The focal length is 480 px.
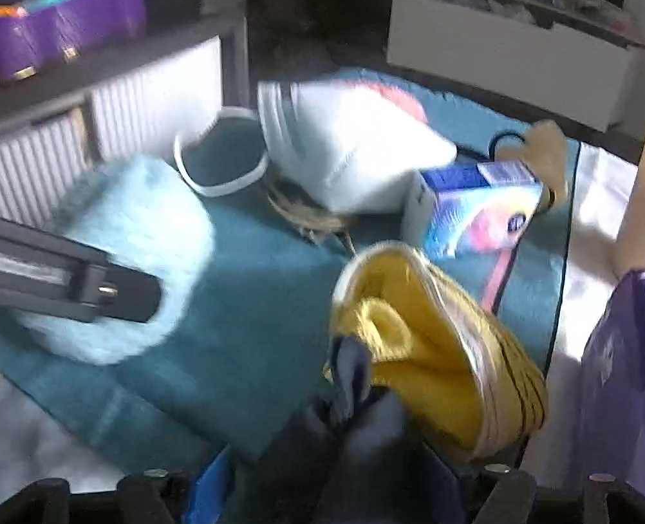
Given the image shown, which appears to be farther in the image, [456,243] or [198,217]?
[456,243]

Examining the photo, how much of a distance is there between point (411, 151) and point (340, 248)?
6.5 centimetres

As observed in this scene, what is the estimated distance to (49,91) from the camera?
1.267 feet

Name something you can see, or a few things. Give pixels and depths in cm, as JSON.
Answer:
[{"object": "striped pouch", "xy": [436, 347], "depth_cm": 16.0}, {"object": "dark blue cloth", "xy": [339, 463], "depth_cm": 11.3}]

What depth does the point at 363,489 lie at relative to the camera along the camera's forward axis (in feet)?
0.354

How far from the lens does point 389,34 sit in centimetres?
112.8

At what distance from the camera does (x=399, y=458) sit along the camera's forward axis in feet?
0.376

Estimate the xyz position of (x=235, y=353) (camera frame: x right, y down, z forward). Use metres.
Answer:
(-0.037, 0.038, 0.199)

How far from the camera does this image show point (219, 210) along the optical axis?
0.281m

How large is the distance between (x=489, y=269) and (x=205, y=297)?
0.149m

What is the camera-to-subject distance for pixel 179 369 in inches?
7.46

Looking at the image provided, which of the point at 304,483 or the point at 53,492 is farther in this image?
the point at 304,483

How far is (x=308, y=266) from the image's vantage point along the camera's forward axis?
246mm

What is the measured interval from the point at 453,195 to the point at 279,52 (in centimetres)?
144.9

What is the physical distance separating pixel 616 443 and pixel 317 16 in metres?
1.449

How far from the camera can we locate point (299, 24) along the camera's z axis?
4.472 ft

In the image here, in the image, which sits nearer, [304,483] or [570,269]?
[304,483]

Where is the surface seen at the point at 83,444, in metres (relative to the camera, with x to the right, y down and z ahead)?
(-0.094, 0.068, 0.160)
